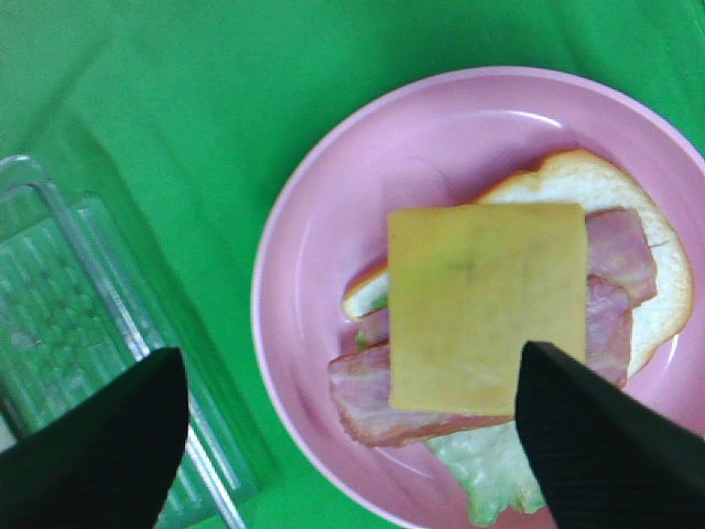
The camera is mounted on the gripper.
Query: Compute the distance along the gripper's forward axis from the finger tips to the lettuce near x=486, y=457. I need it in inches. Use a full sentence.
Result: The approach depth from the fingertips to the lettuce near x=486, y=457 is about 3.1 in.
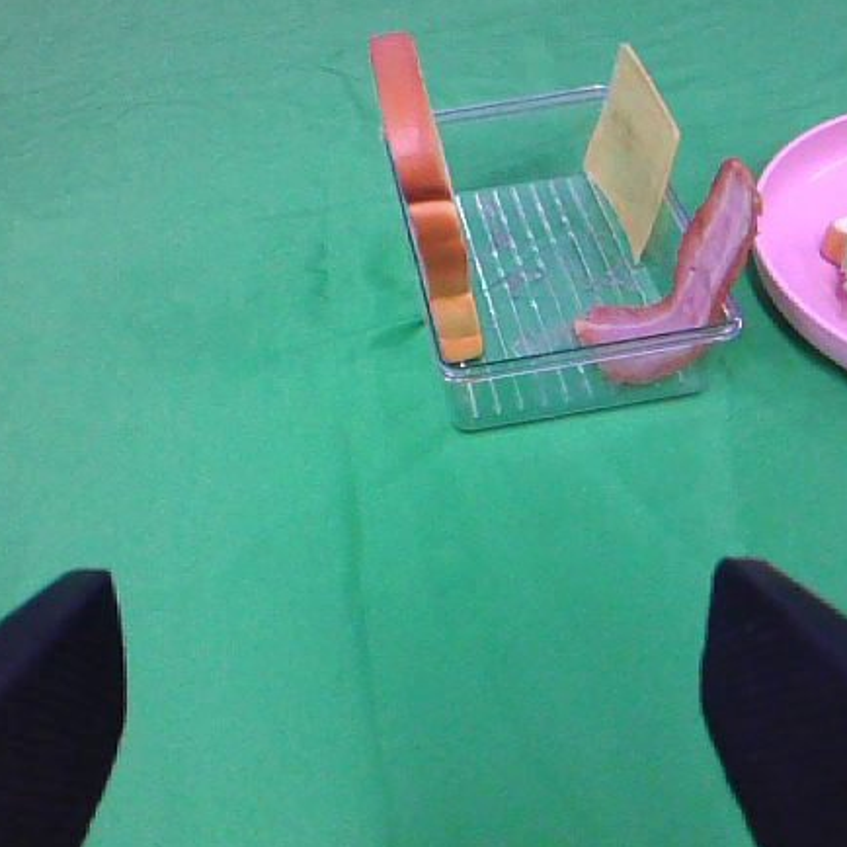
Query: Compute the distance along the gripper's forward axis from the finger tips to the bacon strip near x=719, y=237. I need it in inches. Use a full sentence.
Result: The approach depth from the fingertips to the bacon strip near x=719, y=237 is about 12.5 in.
